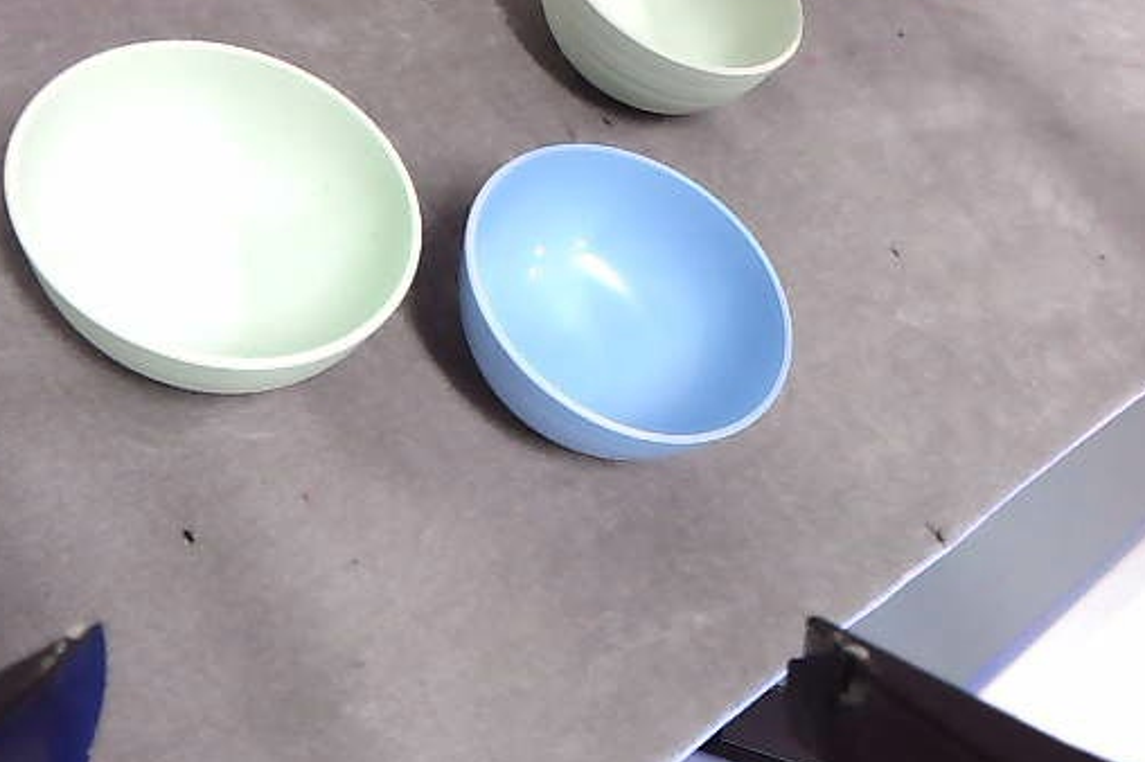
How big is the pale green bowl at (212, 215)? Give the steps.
Physical size ≈ 14.0 cm
Edge pixels: (90, 59), (334, 364)
Apparent size = √((334 - 90)² + (364 - 59)²) = 391 px
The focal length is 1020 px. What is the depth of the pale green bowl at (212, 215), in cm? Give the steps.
Depth = focal length · physical size / apparent size = 1020 · 14.0 / 391 = 36.5 cm
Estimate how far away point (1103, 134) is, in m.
0.67
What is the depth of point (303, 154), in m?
0.40
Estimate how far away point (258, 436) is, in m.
0.38
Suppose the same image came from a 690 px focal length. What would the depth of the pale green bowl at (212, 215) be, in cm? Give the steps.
Depth = focal length · physical size / apparent size = 690 · 14.0 / 391 = 24.7 cm
